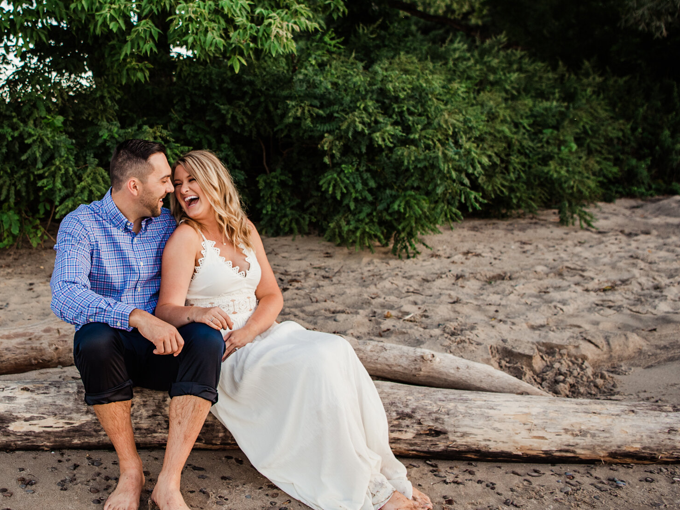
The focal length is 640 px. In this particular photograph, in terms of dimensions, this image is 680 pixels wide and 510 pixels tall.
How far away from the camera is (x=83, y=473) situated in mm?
2764

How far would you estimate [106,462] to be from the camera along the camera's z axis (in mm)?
2871

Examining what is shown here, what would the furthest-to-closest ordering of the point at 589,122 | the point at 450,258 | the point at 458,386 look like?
the point at 589,122
the point at 450,258
the point at 458,386

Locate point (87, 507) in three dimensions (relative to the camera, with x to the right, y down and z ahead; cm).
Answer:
(-101, 101, 251)

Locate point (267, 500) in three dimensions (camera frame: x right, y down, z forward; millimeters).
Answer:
(-305, 1028, 2682)

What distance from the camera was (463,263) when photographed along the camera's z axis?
22.0 feet

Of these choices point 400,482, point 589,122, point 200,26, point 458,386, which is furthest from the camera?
point 589,122

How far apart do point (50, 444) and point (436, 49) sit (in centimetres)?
863

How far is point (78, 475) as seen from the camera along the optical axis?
274 centimetres

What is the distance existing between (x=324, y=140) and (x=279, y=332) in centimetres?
378

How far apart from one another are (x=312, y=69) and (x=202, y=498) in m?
5.13

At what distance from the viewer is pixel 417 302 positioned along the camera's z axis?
17.9ft

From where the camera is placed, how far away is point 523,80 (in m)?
10.2

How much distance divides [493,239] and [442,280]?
1858 millimetres

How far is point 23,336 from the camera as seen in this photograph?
3642 millimetres

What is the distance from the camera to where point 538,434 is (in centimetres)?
308

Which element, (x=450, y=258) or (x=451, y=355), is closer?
(x=451, y=355)

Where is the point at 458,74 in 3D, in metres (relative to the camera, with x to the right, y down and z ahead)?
(1.68, -2.58, 9.12)

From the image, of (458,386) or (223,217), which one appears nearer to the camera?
(223,217)

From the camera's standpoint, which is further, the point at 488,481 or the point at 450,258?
the point at 450,258

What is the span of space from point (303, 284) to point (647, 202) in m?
6.52

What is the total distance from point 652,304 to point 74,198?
5154mm

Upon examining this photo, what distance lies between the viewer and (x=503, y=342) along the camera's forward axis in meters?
4.61
